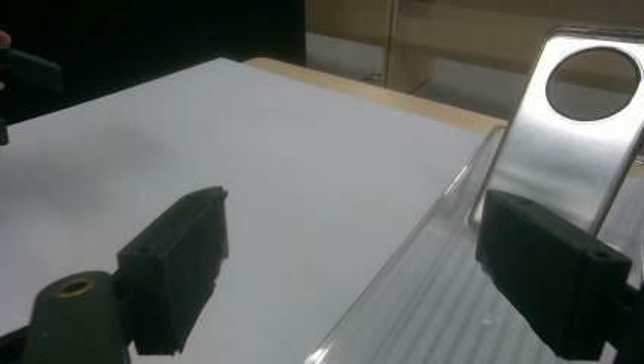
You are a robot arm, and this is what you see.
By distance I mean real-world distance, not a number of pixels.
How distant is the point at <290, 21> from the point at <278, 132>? 121.6 centimeters
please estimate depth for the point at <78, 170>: 36.2 centimeters
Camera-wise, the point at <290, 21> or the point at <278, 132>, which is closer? the point at <278, 132>
